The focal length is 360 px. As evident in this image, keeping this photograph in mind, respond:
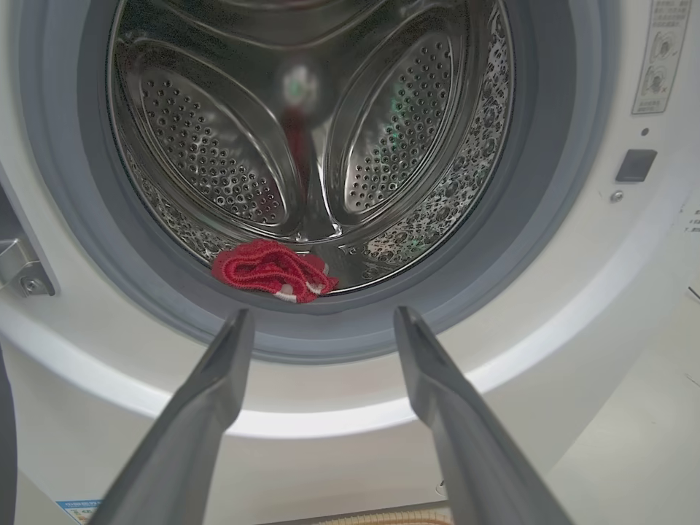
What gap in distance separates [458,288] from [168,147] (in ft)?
1.490

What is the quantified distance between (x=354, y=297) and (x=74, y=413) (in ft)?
0.765

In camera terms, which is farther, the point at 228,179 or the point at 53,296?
the point at 228,179

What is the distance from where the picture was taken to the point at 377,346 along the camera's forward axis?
0.282m

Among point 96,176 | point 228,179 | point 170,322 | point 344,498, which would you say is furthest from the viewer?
point 228,179

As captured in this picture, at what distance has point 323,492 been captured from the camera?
368 millimetres

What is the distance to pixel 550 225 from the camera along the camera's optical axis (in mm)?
242

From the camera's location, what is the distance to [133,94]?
0.433 metres

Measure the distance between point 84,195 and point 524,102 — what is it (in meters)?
0.264

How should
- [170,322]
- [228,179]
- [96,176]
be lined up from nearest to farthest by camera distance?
[96,176], [170,322], [228,179]

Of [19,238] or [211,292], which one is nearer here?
[19,238]

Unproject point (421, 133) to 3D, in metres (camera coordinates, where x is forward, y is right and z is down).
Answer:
(0.494, 0.098, -0.178)

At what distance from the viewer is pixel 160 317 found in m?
0.227

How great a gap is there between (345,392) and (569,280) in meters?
0.197

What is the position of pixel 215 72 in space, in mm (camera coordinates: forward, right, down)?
(454, -181, -256)

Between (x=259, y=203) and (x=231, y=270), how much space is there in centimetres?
29.5

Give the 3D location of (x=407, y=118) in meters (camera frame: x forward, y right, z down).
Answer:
(0.483, 0.077, -0.194)

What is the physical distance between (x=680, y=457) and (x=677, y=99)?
0.616 metres

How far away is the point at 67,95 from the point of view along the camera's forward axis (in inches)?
5.86

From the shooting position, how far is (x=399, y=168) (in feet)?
1.720

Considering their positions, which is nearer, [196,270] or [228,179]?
[196,270]

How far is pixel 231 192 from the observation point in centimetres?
54.3

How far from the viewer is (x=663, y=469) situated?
543mm
